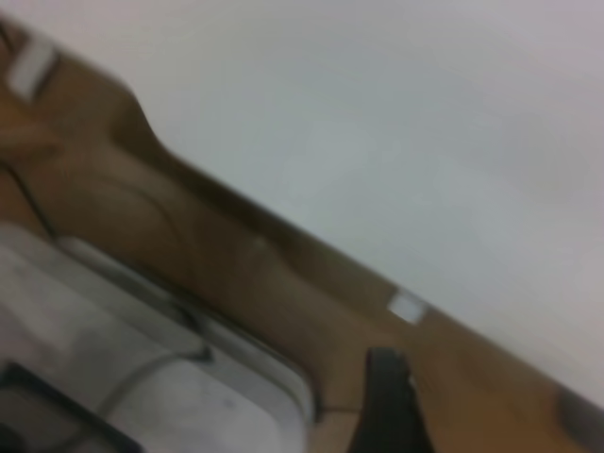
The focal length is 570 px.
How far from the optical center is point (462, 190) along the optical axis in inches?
13.80

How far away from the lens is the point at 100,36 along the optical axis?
0.37m

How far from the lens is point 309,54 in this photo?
1.194 feet

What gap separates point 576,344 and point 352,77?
213 millimetres

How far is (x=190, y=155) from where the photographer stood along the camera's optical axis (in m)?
0.36

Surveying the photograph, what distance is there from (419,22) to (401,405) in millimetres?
315

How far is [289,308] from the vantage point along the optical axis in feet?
1.30

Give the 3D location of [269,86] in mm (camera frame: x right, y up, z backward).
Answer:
(-17, 92, -363)

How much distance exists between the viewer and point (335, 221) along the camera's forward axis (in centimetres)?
35.4

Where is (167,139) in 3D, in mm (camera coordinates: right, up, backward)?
(-82, 59, -365)

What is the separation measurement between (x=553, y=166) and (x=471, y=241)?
6.7 cm

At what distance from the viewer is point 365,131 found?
356 mm

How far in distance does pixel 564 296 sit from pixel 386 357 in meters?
0.27

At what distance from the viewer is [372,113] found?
0.36 metres

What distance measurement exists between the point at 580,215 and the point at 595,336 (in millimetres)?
74

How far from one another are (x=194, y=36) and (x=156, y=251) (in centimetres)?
14.8

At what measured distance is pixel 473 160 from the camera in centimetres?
35.2

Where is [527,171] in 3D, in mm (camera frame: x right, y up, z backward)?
(139, 36, -350)
